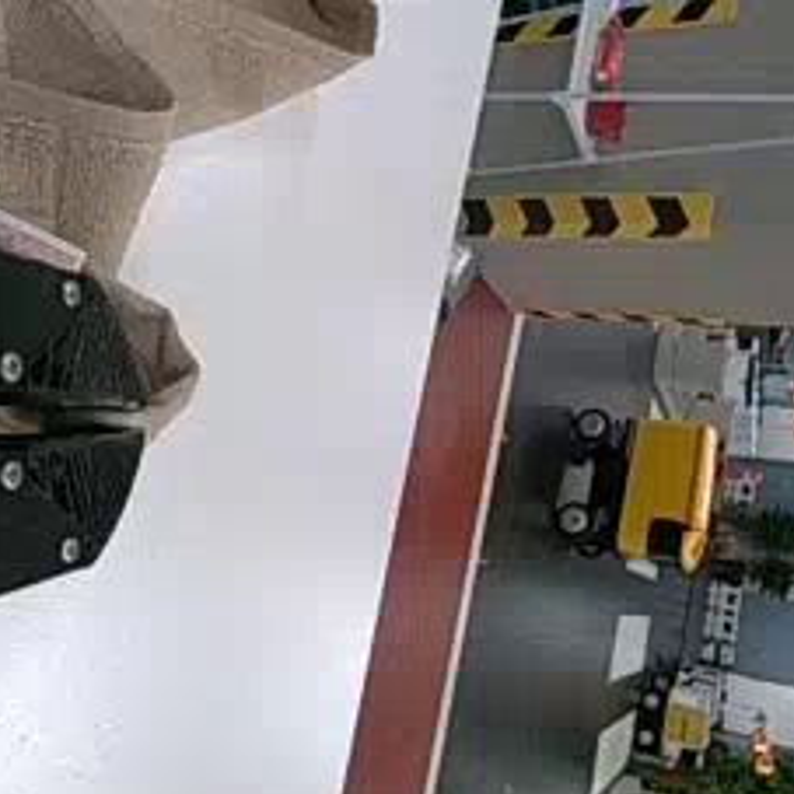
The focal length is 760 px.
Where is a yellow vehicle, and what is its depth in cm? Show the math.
Pixel: (673, 445)
Opposite edges: (660, 554), (678, 422)
Apparent size = √((678 − 660)² + (554 − 422)²) = 133 px
True size ≈ 68.7 cm
Distance = focal length × true size / apparent size = 760 × 68.7 / 133 = 392.6 cm
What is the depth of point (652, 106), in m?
2.15
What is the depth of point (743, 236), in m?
2.04
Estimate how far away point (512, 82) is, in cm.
238.1
